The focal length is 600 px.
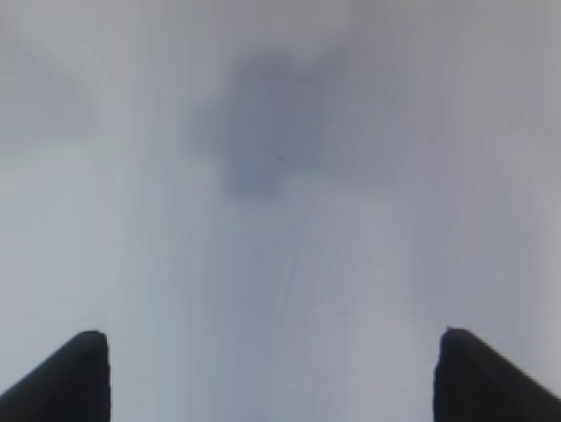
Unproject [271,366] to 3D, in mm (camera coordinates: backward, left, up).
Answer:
(-276, 4, -72)

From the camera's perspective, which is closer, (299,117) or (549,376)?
(299,117)

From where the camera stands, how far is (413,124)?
0.288 metres

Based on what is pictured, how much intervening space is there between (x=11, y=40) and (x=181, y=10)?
2.74 inches

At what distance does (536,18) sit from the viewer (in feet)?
0.991

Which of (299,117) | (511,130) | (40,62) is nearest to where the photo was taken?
(40,62)

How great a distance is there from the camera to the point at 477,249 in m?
0.302

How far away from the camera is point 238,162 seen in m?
0.266

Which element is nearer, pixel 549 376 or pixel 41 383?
pixel 41 383

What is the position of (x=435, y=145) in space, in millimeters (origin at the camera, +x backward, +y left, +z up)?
(-292, -75, 32)

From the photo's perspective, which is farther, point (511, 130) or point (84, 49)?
point (511, 130)

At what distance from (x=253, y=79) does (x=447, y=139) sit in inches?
3.93

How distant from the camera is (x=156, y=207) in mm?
257

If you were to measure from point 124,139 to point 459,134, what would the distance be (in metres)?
0.159

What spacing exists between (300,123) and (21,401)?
0.666ft

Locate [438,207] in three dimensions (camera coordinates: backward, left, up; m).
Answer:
(-0.294, -0.077, 0.002)

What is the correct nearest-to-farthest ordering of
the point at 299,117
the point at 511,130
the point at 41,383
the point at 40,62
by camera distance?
1. the point at 41,383
2. the point at 40,62
3. the point at 299,117
4. the point at 511,130

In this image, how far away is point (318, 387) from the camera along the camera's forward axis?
0.283 metres

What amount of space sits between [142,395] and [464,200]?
0.178 metres

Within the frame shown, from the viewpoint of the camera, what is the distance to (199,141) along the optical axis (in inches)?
10.26

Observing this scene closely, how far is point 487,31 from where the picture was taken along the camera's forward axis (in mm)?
295

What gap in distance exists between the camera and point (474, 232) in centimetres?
30.0

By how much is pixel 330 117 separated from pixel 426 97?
49mm
